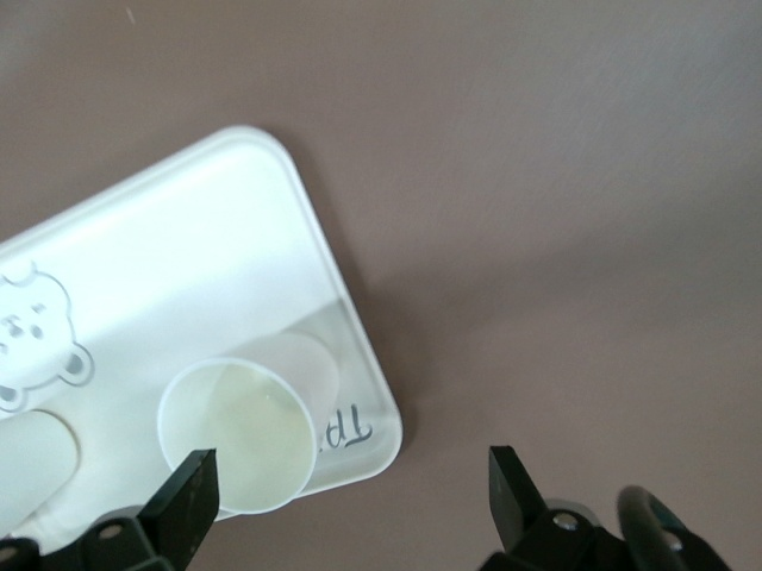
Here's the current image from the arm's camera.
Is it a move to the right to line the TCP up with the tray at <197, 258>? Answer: no
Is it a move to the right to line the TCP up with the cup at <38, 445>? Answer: no
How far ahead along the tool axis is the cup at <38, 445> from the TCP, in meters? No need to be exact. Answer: 0.15 m
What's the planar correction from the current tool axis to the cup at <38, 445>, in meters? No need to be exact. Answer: left by 0.23 m; down by 0.07 m
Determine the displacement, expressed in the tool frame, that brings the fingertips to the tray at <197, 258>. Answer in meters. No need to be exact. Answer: left by 0.10 m; up by 0.06 m; forward by 0.13 m
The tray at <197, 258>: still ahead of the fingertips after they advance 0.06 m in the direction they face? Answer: yes
